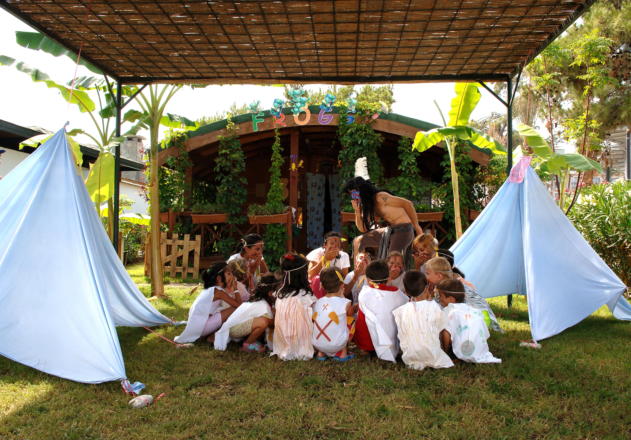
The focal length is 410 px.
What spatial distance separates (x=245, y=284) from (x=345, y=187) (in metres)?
1.58

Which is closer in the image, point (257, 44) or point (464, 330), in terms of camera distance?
point (464, 330)

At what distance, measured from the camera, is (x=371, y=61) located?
4.62 meters

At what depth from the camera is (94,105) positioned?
6.15 metres

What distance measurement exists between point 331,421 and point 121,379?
1.53m

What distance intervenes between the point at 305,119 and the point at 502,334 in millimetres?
6343

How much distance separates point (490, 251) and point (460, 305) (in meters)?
2.30

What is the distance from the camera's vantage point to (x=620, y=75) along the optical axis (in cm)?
1175

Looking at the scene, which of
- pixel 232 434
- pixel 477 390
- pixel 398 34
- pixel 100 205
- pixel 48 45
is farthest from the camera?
pixel 100 205

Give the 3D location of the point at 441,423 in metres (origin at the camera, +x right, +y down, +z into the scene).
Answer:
(0.76, 1.23, 2.45)

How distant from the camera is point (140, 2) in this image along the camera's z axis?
11.6 ft

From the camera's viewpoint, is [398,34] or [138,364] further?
[398,34]

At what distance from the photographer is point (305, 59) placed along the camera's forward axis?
463cm

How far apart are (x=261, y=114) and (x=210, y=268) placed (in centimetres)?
581

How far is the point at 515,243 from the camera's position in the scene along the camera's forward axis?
5.38m

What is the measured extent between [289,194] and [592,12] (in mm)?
10113

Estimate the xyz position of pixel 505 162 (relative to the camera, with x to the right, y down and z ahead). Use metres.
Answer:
(4.47, -1.36, 9.59)

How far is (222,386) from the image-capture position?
2996 millimetres

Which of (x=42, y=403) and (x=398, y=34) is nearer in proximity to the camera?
(x=42, y=403)

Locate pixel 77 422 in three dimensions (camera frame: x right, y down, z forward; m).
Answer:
(-1.42, 1.21, 2.43)

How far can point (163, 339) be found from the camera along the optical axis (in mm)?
4121

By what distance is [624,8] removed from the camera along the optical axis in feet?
36.0

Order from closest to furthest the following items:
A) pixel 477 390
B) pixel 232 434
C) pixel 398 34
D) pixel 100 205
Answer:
pixel 232 434, pixel 477 390, pixel 398 34, pixel 100 205
